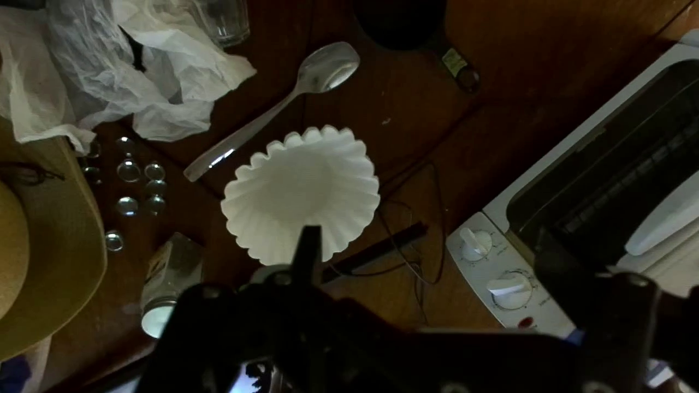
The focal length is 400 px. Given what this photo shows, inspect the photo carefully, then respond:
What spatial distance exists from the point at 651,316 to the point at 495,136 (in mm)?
410

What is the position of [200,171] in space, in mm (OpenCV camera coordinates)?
(-155, -27, 409)

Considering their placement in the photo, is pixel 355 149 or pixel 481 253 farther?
pixel 481 253

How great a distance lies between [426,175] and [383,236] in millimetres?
98

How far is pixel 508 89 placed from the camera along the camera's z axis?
0.451 meters

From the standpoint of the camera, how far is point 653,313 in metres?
0.096

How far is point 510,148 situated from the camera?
493 millimetres

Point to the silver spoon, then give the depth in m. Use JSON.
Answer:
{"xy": [312, 77], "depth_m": 0.383}

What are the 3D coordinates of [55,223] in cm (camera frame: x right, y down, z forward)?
(-28.3, 2.5, 38.3)

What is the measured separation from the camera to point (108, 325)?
491 millimetres

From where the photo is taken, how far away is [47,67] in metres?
0.315

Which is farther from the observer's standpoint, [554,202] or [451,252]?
[451,252]

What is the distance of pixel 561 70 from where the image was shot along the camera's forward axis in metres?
0.454

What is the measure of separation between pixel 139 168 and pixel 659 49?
23.33 inches

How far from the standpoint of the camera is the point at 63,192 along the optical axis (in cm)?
36.8

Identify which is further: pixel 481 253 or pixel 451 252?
pixel 451 252

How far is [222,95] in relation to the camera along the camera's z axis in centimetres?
34.8

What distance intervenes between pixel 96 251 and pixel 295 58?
0.269 m
